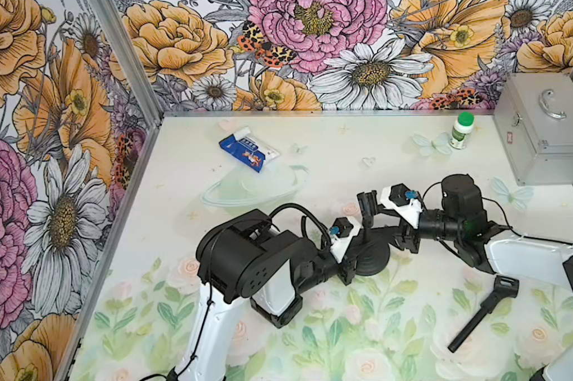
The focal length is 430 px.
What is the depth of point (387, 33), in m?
1.069
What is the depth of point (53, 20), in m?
0.840
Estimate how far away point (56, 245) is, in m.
0.847
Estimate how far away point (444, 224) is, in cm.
78.4
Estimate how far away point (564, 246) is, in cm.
55.7
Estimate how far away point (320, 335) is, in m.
0.846
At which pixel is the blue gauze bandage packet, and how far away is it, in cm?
(255, 154), 109.7 cm
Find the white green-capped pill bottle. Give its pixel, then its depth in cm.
(463, 125), 109.6 cm
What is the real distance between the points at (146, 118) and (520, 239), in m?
1.058
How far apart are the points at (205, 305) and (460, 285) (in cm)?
55.4
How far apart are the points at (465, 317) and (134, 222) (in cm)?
78.8
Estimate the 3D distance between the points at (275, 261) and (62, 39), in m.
0.653
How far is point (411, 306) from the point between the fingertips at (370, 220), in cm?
20.3
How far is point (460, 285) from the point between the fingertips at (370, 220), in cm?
25.2
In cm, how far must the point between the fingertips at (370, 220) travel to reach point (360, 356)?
26.0
